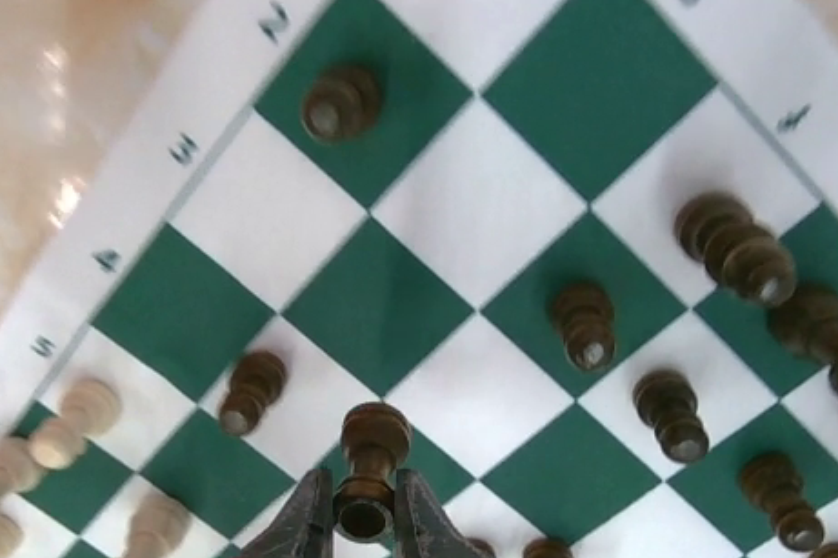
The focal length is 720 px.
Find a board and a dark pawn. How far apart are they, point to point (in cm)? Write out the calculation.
Board: pixel (573, 89), depth ≈ 15.7 cm
Dark pawn: pixel (666, 400), depth ≈ 17.6 cm
Offset across the image ≈ 7.5 cm
Depth offset = 17.6 − 15.7 = 1.9 cm
Total distance = √(offset across the image² + depth offset²) = √(7.5² + 1.9²) = 7.7 cm
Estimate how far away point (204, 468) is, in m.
0.216
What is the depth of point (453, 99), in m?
0.161
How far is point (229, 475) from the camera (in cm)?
21.6
